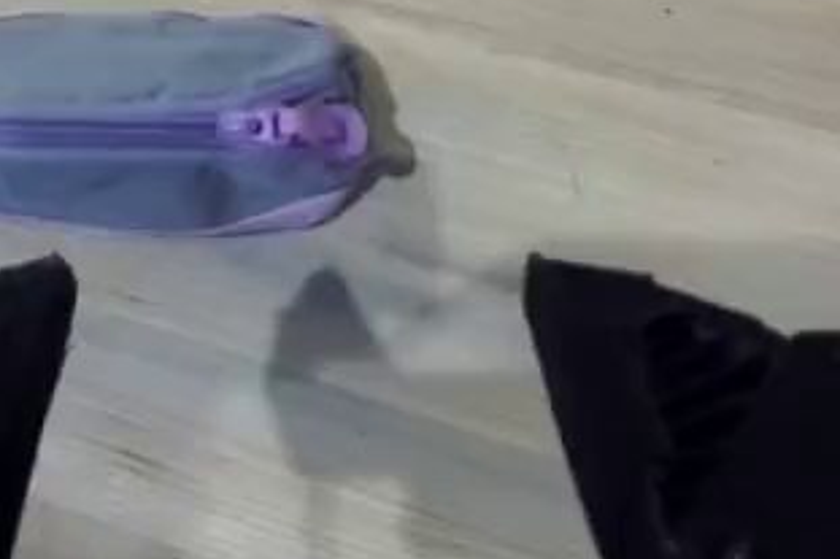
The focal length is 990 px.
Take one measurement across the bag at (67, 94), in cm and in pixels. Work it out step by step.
Physical span ≈ 7.4 cm
Opposite edges: (67, 14), (67, 222)
Apparent span = 222 - 14 = 208 px
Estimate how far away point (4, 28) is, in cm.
35.4
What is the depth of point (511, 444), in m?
0.38
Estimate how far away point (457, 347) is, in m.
0.38
